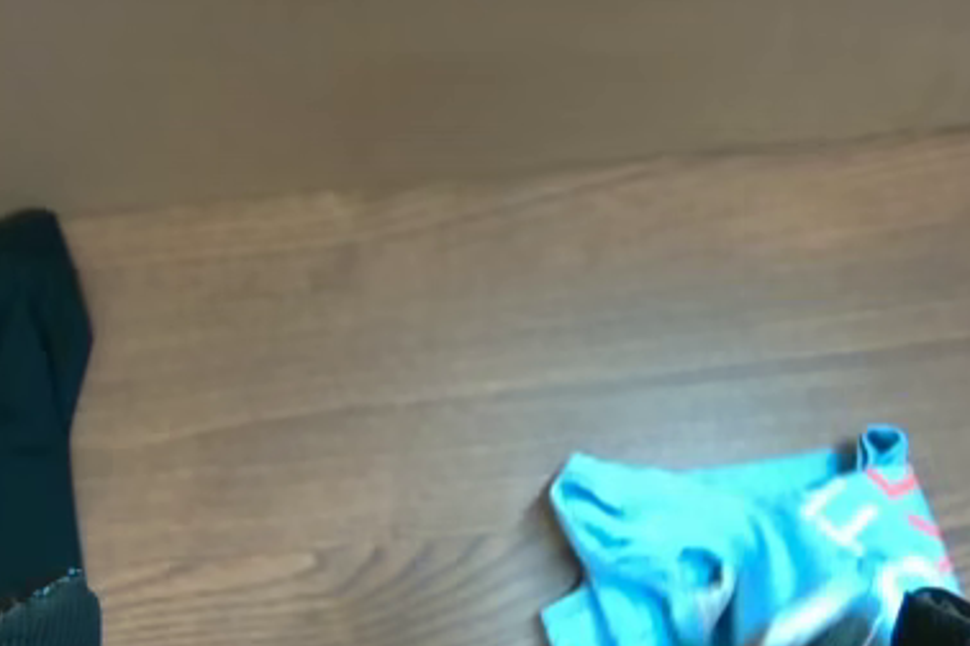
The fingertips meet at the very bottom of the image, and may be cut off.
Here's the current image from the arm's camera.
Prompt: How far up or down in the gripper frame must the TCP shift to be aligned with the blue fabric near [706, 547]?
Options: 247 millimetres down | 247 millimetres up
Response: 247 millimetres down

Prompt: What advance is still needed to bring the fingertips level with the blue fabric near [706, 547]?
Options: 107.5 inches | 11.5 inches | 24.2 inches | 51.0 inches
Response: 11.5 inches

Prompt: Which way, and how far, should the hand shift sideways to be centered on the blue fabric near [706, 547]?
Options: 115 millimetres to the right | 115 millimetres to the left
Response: 115 millimetres to the right

